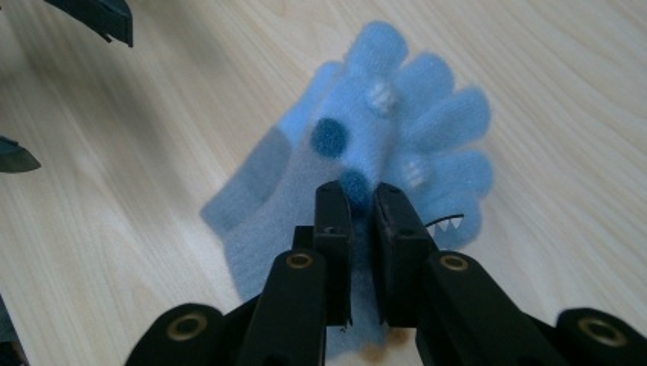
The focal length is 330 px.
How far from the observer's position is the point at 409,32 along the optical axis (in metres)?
0.21

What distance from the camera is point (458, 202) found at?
0.11m

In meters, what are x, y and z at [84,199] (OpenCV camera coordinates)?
(-0.145, 0.009, 0.201)

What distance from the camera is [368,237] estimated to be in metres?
0.09

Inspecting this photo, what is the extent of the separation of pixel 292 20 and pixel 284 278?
0.20 m

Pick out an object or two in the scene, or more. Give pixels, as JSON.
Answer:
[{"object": "fuzzy blue knit glove", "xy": [389, 136]}]

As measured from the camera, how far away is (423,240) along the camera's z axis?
7.2 cm

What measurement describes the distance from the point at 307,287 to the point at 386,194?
4.0 cm

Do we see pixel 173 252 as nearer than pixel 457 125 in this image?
No

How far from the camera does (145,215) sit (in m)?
0.20

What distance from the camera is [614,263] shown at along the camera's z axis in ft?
0.55

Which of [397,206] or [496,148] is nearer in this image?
[397,206]

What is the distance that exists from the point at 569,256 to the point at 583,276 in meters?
0.01

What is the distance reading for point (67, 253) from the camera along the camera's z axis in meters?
0.19

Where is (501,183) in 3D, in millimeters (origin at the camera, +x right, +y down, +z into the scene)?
(99, 0, 182)

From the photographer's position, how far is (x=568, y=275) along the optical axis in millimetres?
169

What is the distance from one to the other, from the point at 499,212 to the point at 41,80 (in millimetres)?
304

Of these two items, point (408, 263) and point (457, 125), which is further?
point (457, 125)
